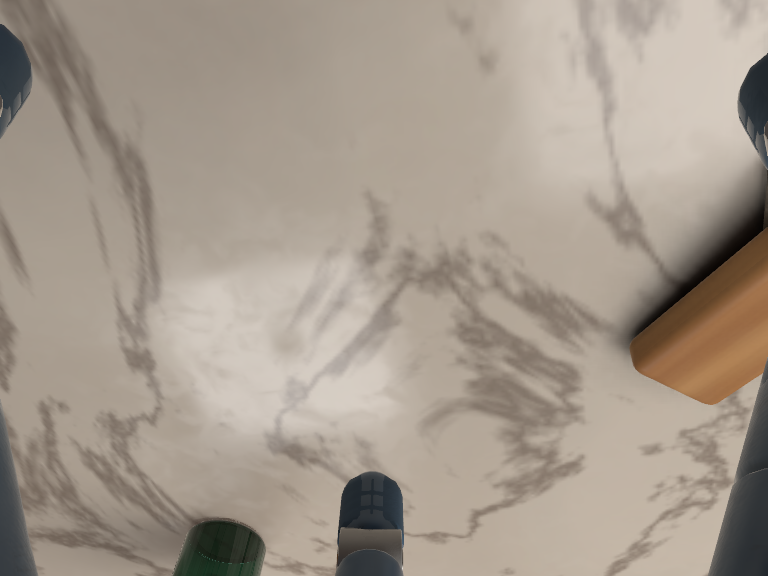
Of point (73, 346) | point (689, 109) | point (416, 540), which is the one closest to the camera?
point (689, 109)

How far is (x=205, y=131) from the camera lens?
12.23 inches

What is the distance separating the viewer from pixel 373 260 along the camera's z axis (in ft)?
1.145

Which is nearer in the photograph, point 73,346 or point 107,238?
point 107,238

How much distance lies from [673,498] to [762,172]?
25.9cm

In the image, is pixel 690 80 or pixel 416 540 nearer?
pixel 690 80

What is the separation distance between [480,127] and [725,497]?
33.9cm

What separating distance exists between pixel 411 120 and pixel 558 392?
204mm

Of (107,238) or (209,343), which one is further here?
(209,343)

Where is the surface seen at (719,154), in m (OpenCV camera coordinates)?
(0.162, -0.065, 0.300)

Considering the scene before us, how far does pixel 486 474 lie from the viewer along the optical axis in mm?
451

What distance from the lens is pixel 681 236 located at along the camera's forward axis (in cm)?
32.7

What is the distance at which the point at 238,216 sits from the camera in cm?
33.8

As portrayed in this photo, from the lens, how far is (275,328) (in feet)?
1.258

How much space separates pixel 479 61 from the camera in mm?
282

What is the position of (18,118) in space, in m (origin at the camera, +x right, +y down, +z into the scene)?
(-0.185, -0.086, 0.313)

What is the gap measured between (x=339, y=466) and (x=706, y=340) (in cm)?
26.2

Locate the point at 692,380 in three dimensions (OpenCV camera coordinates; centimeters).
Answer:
(17.4, 5.2, 34.9)

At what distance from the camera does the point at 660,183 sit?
31.1 cm

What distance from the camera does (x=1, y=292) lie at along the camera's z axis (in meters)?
0.381

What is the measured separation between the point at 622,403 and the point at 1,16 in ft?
1.321

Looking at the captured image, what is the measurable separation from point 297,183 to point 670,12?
189 millimetres

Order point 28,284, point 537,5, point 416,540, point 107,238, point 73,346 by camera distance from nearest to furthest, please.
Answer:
point 537,5
point 107,238
point 28,284
point 73,346
point 416,540
